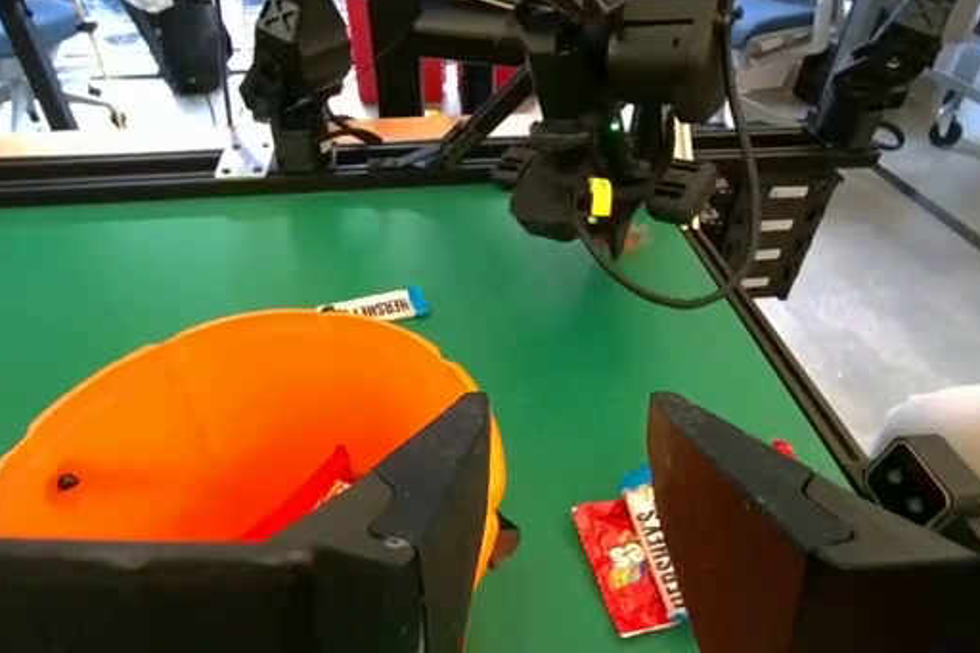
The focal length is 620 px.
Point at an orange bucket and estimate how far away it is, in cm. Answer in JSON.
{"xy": [200, 429], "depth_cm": 28.1}
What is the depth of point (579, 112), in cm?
43.4
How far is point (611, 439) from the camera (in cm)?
40.0
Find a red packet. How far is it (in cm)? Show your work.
Location: (611, 544)
Edges: (595, 578), (643, 558)
Size in pixels = √((643 - 595)² + (578 - 558)²) = 52 px
Physical size ≈ 2.7 cm
Distance = focal length × physical size / size in pixels = 620 × 2.7 / 52 = 32.2 cm
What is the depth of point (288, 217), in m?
0.59
